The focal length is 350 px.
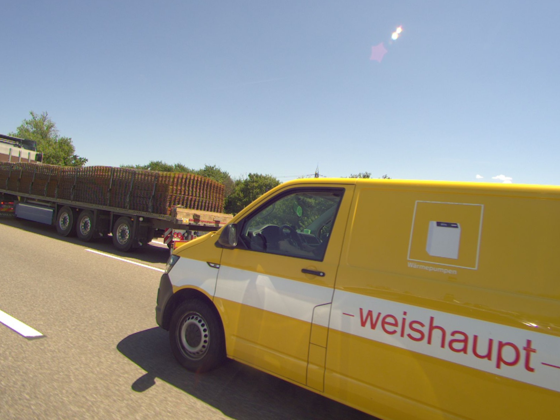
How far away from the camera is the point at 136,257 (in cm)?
969

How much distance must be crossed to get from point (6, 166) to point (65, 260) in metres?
10.1

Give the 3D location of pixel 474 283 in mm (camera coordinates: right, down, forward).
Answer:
(1198, 436, 2117)

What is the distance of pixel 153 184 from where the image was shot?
9.81 meters

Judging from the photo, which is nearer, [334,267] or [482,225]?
[482,225]

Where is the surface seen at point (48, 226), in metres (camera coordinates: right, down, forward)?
(-9.95, 0.70, 14.89)

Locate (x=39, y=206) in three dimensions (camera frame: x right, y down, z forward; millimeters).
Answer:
(-9105, -118, 13090)

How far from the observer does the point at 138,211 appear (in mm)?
10060

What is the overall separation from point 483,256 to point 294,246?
4.88 feet

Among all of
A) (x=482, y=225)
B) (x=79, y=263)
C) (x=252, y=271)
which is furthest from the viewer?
(x=79, y=263)

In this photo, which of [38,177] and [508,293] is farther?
[38,177]

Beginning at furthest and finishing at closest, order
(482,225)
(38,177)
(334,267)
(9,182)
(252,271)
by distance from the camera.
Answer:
(9,182)
(38,177)
(252,271)
(334,267)
(482,225)

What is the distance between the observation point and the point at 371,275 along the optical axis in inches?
94.9

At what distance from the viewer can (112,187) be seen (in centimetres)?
1080

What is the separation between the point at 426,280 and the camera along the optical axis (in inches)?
86.9

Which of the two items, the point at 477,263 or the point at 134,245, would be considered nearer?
the point at 477,263

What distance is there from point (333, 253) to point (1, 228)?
13969 millimetres

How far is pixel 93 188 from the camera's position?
11367mm

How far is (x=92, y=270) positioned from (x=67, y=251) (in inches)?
109

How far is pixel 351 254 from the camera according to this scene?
117 inches

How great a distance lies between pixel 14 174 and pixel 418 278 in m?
17.6

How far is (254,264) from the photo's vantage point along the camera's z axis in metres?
3.02

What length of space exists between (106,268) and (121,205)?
340 cm
